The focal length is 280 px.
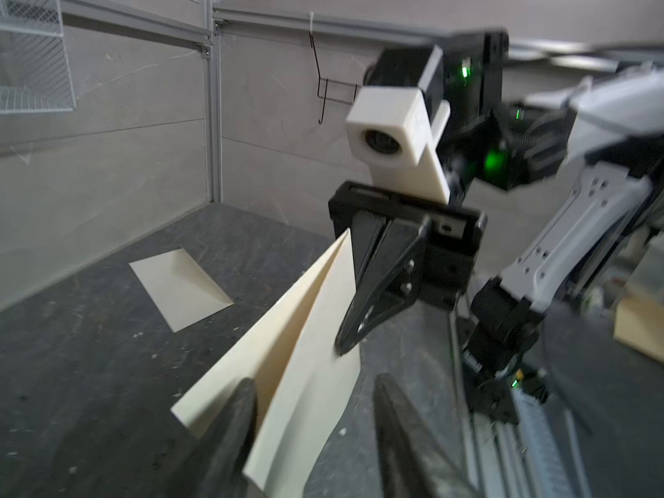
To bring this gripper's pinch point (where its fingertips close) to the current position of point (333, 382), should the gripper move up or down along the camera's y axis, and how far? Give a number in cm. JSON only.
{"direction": "down", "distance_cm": 2.5}

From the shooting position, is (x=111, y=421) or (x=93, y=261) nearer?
(x=111, y=421)

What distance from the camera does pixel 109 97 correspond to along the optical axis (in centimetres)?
50.8

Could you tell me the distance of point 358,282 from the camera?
163 mm

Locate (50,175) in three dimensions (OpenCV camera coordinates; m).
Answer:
(-0.492, -0.119, 0.451)

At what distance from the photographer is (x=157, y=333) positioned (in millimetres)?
436

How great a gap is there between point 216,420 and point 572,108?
1.090 feet

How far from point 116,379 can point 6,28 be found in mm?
409

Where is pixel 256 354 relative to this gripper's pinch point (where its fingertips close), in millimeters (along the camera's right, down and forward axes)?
(-21, -12, 4)

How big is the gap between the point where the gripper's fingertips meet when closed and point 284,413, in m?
0.015

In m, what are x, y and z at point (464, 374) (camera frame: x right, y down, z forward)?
(0.217, 0.193, 0.485)

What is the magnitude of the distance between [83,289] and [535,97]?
27.74 inches

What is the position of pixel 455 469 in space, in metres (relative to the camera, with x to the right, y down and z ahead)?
(0.028, 0.047, 0.068)

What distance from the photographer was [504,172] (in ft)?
0.790

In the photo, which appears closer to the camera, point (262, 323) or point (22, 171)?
point (262, 323)

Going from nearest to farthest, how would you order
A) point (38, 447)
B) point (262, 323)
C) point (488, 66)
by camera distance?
point (262, 323), point (488, 66), point (38, 447)

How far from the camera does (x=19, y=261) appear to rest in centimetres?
44.0

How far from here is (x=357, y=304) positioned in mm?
157

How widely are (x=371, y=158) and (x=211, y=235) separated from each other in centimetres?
64.2

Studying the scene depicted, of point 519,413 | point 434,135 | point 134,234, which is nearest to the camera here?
point 434,135

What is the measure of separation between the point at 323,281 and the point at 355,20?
667 mm

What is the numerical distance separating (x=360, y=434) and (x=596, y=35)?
0.754 meters

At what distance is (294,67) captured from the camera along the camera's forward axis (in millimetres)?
681

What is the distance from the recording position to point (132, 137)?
57.5 cm

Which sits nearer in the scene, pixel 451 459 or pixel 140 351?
pixel 451 459

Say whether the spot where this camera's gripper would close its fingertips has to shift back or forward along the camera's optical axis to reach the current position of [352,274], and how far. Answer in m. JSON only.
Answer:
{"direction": "forward", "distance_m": 0.053}

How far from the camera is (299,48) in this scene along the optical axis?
0.659 m
